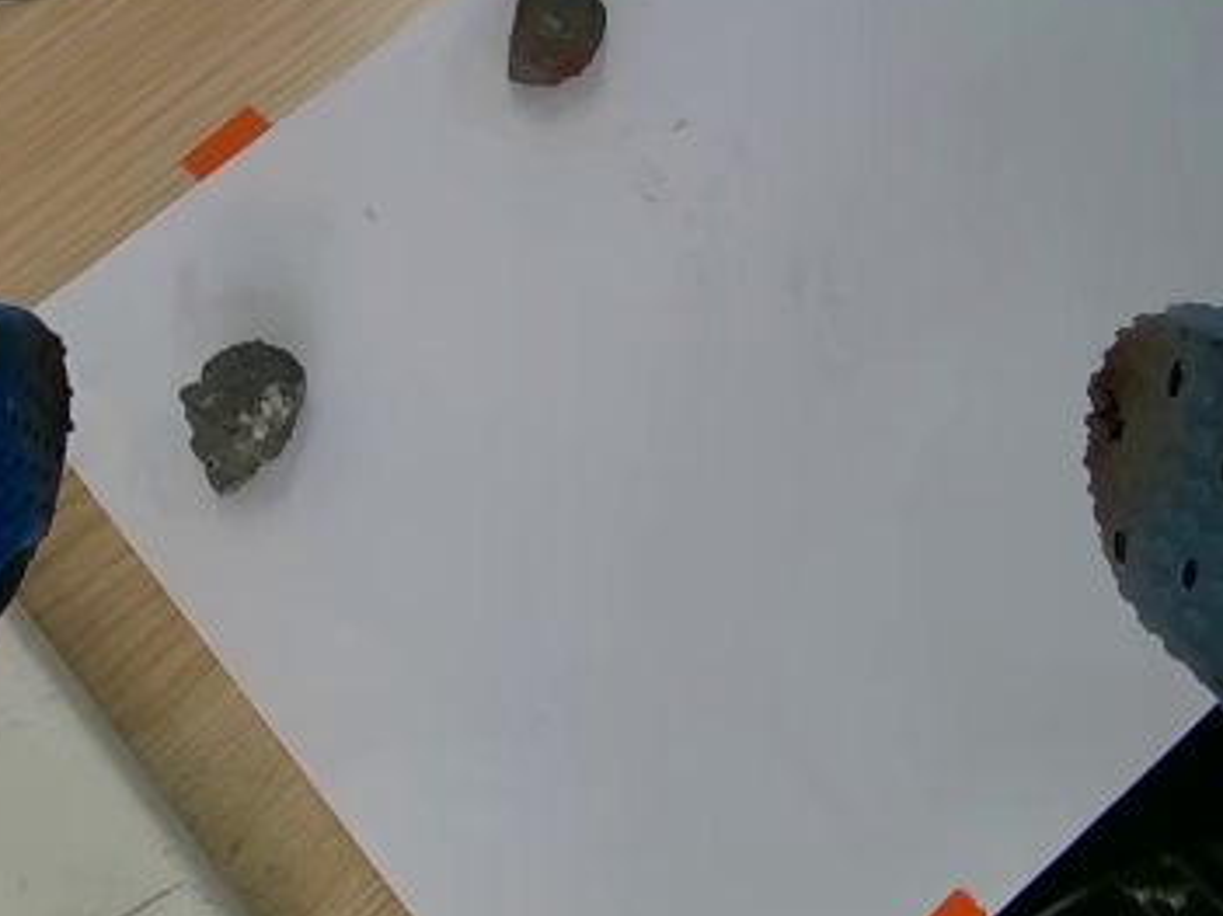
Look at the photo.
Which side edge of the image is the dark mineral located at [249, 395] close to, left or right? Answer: Left
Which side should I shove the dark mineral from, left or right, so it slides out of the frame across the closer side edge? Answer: Right
